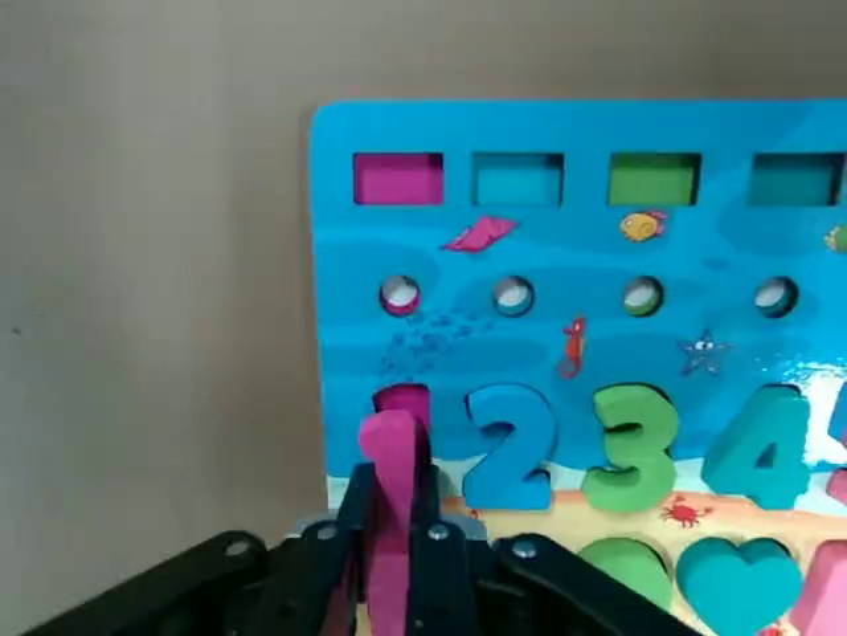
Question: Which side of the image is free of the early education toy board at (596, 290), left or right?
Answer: left

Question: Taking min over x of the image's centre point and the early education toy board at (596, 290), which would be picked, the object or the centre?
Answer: the centre

